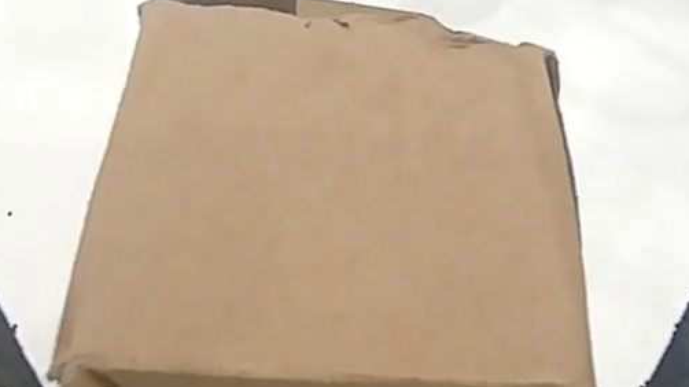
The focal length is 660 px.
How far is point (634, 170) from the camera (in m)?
0.230
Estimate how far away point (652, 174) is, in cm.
23.0
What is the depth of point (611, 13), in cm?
28.0
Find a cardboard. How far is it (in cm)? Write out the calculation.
Location: (324, 319)
Edge pixels: (80, 245), (583, 274)
Size in pixels = √((583 - 80)² + (274 - 245)²) = 504 px
Physical size ≈ 7.3 cm
Depth = focal length × physical size / size in pixels = 660 × 7.3 / 504 = 9.6 cm
